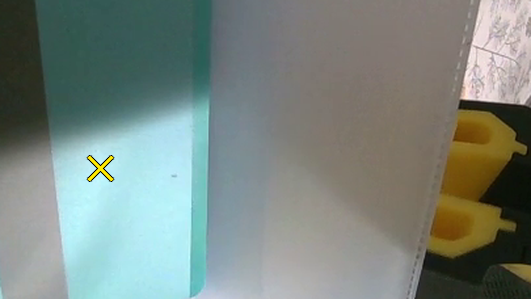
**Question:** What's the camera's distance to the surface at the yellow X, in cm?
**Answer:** 10 cm.

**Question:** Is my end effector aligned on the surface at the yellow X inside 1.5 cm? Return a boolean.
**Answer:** False

